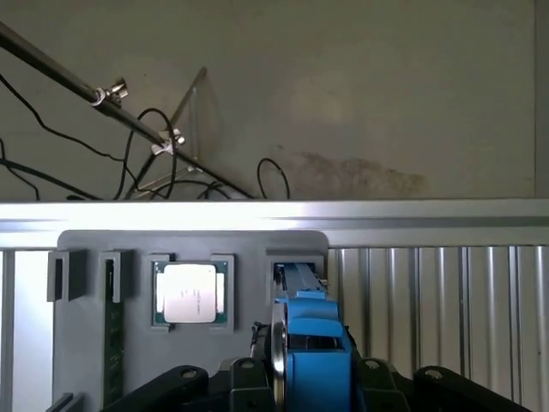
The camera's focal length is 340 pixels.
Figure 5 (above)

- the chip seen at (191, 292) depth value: 24.2 centimeters
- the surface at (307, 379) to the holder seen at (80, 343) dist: 21.8 centimeters
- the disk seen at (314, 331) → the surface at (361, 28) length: 123.7 centimeters
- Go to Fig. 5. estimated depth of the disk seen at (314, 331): 11.4 centimeters
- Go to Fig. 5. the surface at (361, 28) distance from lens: 112.6 centimeters
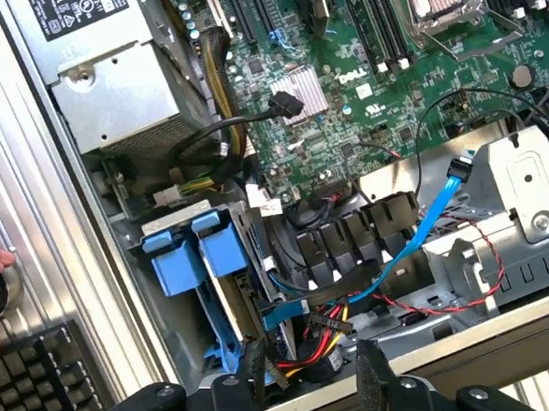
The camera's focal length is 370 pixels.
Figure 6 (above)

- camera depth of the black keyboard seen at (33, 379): 36.3 centimeters
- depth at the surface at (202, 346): 27.3 centimeters
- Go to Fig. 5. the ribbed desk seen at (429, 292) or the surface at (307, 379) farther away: the ribbed desk seen at (429, 292)
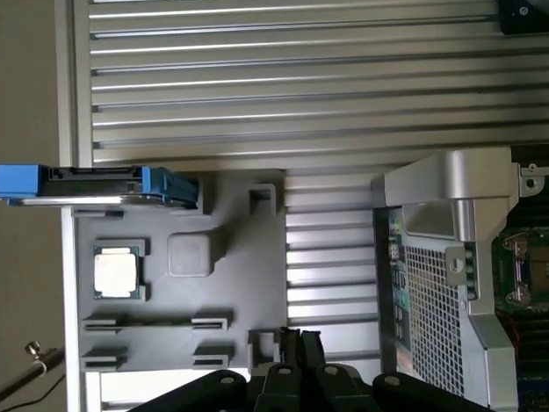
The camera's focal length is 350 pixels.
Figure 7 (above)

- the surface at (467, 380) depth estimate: 21.5 centimeters
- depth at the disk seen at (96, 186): 21.4 centimeters
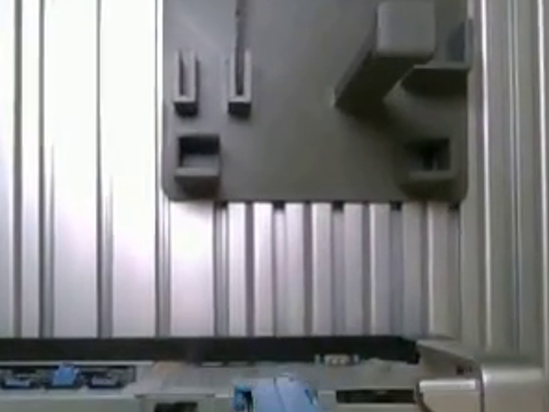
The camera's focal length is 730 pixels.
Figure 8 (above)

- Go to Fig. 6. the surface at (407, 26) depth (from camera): 35.0 centimeters
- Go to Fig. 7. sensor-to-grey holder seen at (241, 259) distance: 36.0 centimeters
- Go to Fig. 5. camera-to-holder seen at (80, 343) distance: 25.2 centimeters
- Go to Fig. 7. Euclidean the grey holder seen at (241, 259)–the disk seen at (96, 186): 17.9 centimeters
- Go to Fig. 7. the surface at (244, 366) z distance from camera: 35.0 centimeters
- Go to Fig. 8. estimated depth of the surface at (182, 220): 49.1 centimeters
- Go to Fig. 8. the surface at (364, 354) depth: 46.8 centimeters
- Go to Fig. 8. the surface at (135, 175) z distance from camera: 49.1 centimeters
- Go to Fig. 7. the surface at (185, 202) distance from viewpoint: 30.6 centimeters
